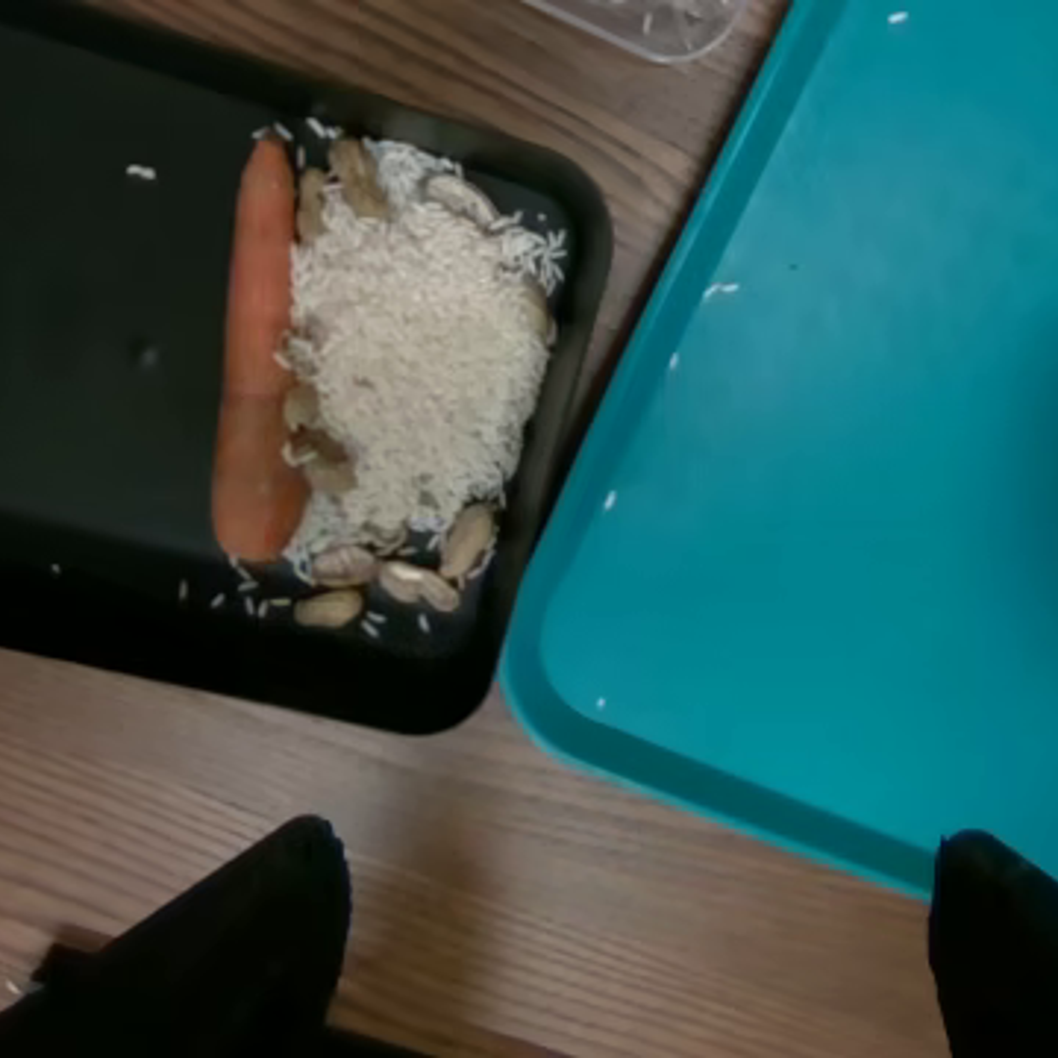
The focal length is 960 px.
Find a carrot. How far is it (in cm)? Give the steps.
Position in the image: (260, 486)
Edges: (260, 142), (260, 559)
Apparent size = 559 - 142 = 417 px
Physical size ≈ 12.5 cm
Distance = focal length × physical size / apparent size = 960 × 12.5 / 417 = 28.8 cm
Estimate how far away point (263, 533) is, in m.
0.298
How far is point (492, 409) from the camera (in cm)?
31.3
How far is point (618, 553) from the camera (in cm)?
33.9
